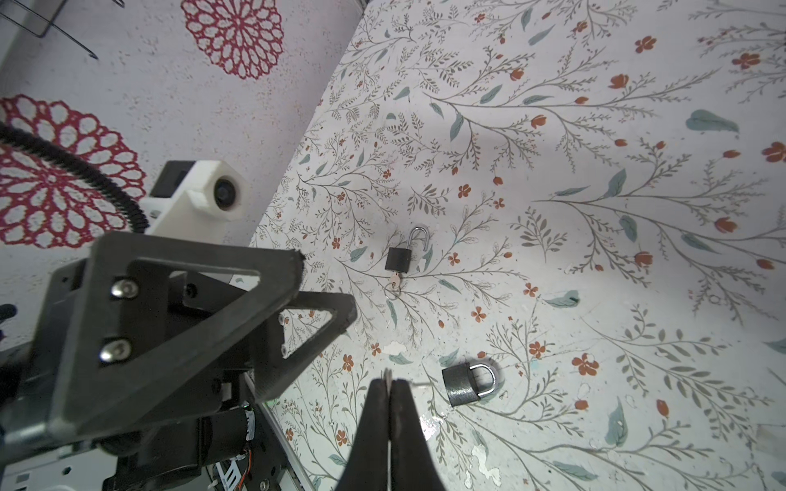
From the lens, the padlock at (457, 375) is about 26.6 centimetres away.
